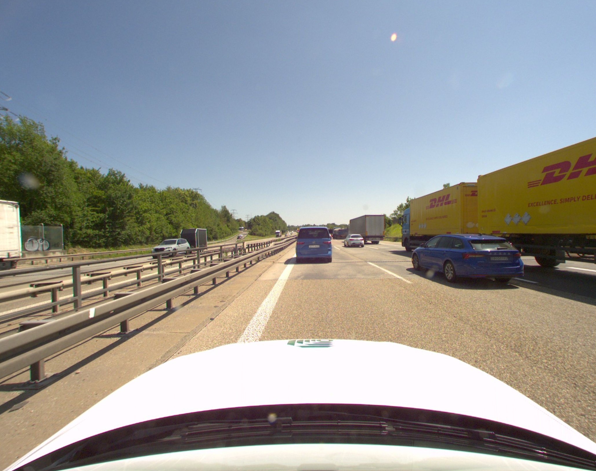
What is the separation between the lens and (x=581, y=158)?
765cm

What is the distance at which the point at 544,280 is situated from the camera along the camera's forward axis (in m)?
8.26

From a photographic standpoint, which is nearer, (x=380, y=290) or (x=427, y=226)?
(x=380, y=290)

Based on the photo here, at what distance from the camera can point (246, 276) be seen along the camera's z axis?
937 cm

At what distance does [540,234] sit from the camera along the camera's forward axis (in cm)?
1021

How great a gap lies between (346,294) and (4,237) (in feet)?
58.6

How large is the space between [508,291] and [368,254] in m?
12.4

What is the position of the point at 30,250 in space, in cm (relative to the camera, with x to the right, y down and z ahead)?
(-1468, 78, 1603)

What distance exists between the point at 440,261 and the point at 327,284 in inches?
154

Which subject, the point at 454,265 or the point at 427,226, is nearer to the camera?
the point at 454,265

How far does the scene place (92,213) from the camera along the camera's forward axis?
122ft

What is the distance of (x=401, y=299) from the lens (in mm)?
6296

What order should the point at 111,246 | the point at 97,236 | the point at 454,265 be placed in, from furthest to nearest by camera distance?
1. the point at 111,246
2. the point at 97,236
3. the point at 454,265

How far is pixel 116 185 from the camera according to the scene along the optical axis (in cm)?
4038

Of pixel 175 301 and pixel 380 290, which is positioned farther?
pixel 380 290

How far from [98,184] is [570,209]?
47.6 m

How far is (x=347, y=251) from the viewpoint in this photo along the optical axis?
23.4 meters

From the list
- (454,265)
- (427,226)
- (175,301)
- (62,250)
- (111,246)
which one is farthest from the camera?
(111,246)

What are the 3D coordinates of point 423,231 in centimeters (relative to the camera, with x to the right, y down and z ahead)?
(863, -26, 1899)

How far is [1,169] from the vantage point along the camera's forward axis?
2585cm

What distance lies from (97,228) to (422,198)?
3944 cm

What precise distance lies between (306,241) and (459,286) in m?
7.54

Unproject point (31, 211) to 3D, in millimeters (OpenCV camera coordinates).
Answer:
(-14776, -1342, 16151)
